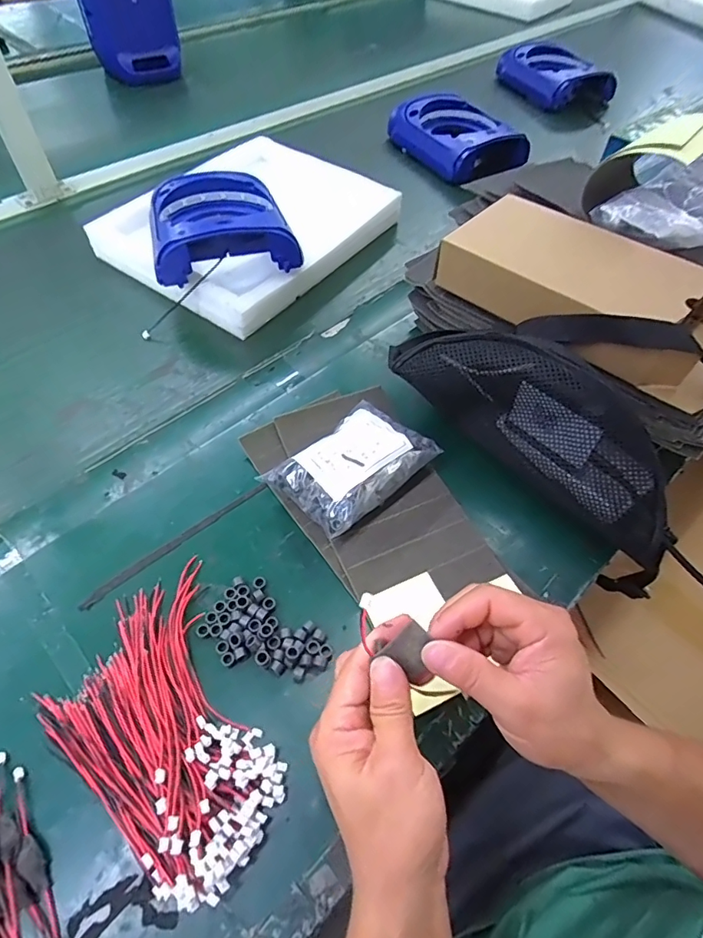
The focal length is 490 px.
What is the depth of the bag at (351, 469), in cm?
45.6
